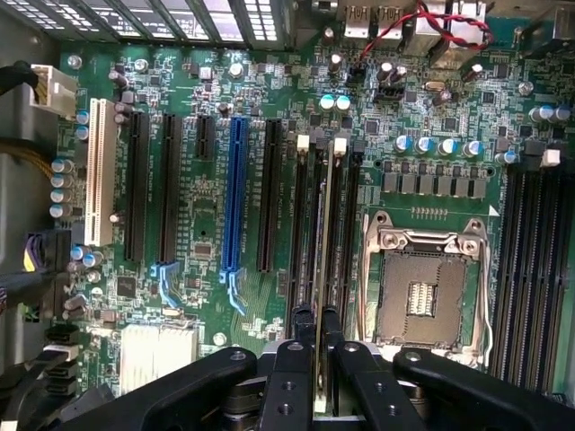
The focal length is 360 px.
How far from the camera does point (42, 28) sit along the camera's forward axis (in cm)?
20.0

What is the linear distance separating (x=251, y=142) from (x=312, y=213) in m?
0.06

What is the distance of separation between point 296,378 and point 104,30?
0.698ft

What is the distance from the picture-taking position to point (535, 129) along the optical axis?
206 millimetres

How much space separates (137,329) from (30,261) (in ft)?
0.23

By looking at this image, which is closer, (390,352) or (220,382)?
(220,382)

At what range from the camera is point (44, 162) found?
21.1 centimetres

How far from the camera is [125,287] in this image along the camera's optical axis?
22.1 centimetres

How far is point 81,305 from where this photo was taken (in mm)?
222

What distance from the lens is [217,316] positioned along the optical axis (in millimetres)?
220

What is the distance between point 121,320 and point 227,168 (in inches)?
4.64

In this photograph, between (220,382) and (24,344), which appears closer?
(220,382)

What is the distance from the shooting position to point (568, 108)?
205mm

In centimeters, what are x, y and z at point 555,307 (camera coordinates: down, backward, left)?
(5.2, -20.7, -16.0)

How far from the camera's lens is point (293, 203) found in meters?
0.21

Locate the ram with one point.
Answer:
(325, 233)

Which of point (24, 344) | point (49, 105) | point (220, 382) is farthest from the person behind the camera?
point (24, 344)

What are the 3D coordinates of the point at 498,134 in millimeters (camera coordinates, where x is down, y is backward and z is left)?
(-50, -207, -125)
